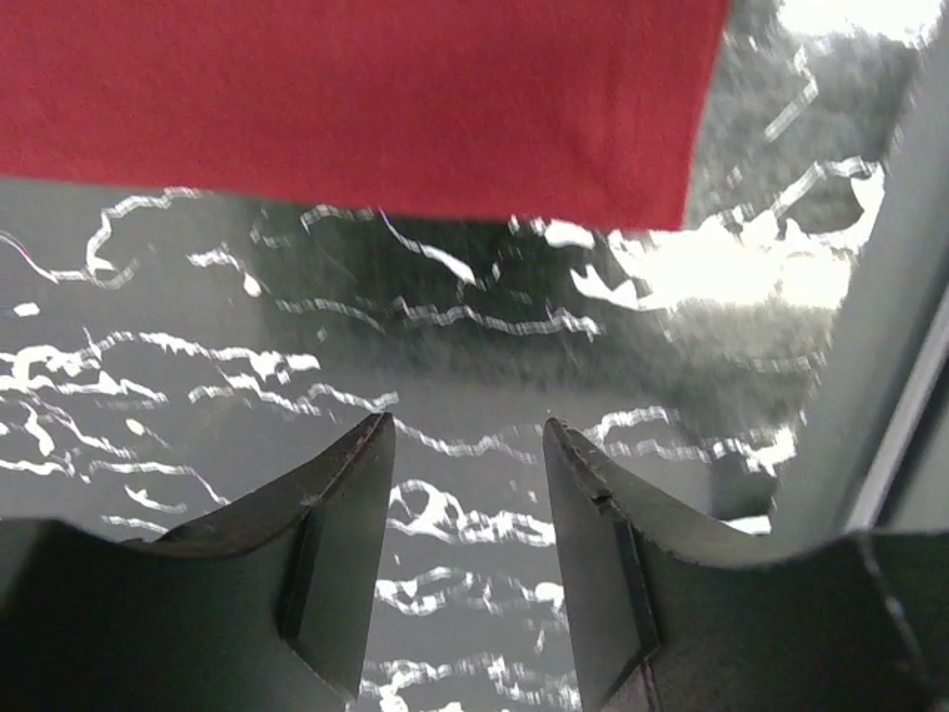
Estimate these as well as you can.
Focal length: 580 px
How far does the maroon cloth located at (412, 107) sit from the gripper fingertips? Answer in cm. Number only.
9.1

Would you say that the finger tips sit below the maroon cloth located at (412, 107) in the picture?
yes

